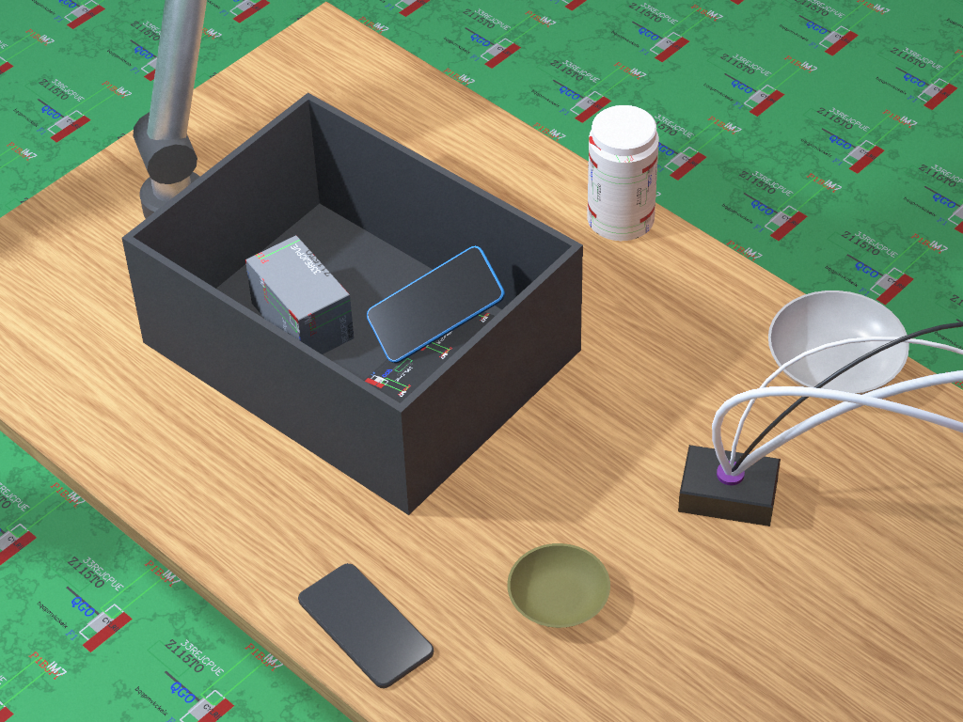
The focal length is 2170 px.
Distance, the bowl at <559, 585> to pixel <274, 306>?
~0.48 meters
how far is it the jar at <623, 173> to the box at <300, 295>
~0.40 meters
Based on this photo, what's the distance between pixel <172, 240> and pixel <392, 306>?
~0.26 meters
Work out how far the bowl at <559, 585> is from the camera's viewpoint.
~2.24 meters
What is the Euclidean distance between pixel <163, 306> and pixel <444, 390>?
~0.36 meters
